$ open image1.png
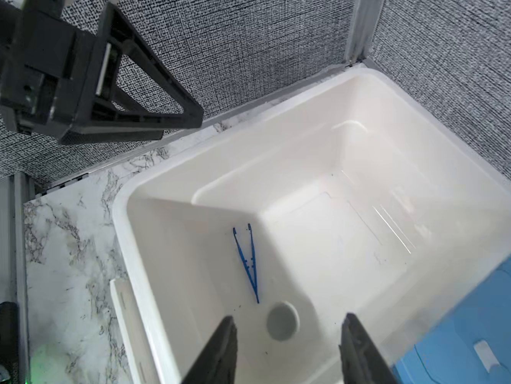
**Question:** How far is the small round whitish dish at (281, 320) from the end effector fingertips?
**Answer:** 27.6 centimetres

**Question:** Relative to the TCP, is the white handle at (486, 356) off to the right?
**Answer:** yep

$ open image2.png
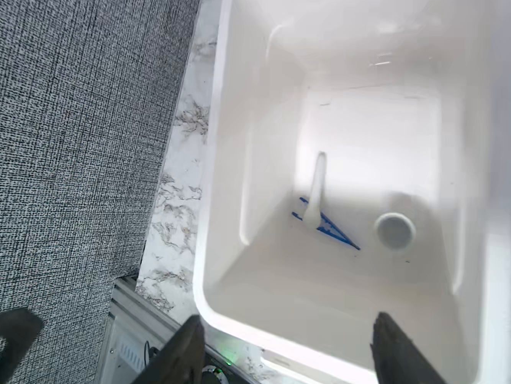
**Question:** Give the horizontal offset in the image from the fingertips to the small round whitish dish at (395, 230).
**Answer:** right 14.6 centimetres

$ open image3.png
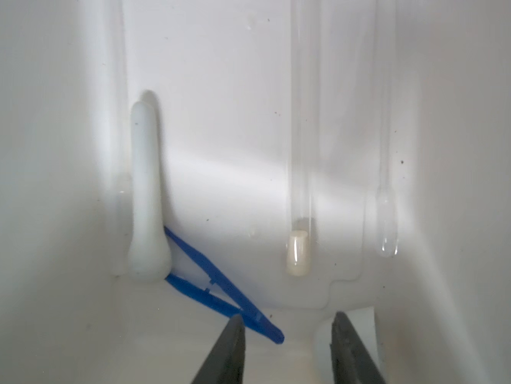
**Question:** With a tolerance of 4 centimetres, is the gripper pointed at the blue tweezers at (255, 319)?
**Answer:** nope

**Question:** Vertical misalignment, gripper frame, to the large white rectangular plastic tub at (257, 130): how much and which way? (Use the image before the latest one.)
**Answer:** up 0.6 centimetres

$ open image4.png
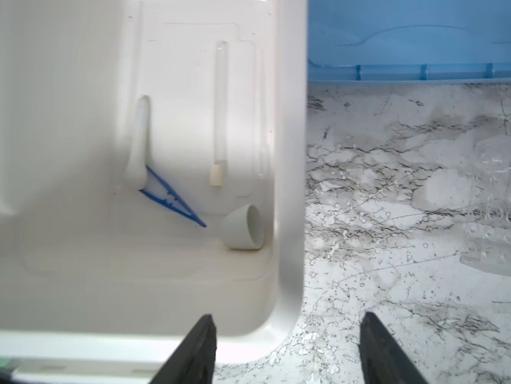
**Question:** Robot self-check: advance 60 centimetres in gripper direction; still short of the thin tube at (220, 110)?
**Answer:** nope

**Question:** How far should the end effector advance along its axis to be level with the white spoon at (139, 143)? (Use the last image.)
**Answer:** 23.5 centimetres

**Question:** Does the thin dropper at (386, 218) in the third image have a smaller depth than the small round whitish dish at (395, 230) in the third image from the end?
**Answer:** yep

